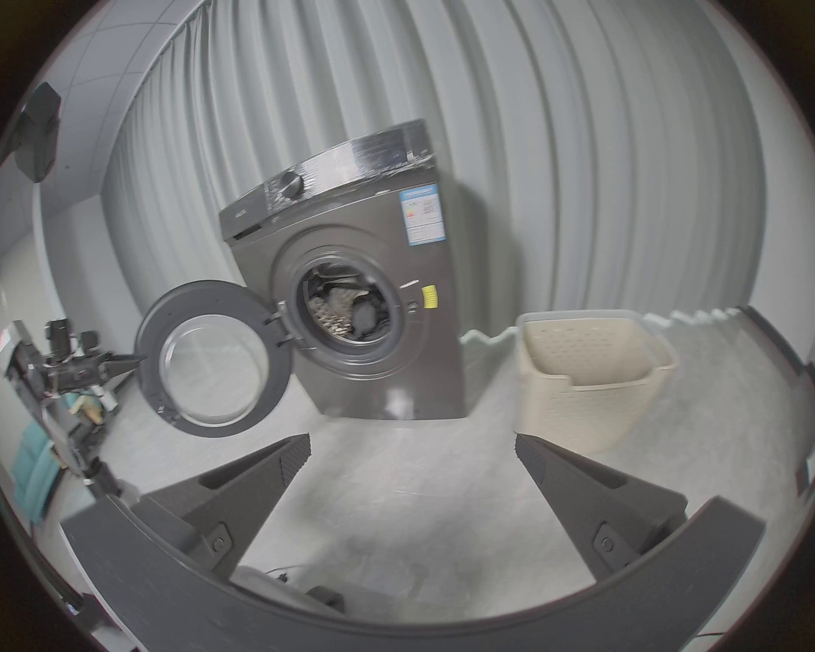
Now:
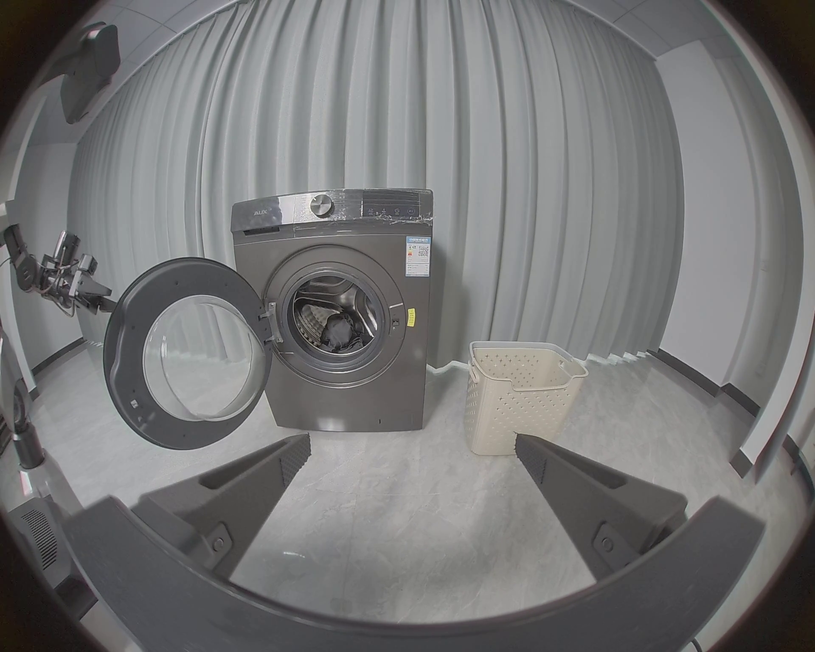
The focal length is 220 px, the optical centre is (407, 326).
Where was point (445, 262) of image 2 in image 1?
[486, 210]
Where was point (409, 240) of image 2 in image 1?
[405, 196]
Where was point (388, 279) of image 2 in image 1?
[391, 253]
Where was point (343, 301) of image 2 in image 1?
[368, 279]
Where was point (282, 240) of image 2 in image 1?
[268, 235]
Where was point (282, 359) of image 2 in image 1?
[306, 355]
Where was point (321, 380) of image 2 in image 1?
[349, 373]
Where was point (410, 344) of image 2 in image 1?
[436, 327]
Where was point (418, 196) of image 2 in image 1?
[403, 133]
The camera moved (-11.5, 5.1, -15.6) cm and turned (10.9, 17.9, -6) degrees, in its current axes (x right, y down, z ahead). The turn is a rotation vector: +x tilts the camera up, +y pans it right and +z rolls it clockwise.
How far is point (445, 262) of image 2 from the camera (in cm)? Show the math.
Match in image 1: (486, 210)
Lens distortion: too large to triangulate
Depth: about 107.1 cm
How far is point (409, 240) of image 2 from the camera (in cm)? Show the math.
Match in image 1: (405, 196)
Lens distortion: too large to triangulate
Depth: about 57.4 cm
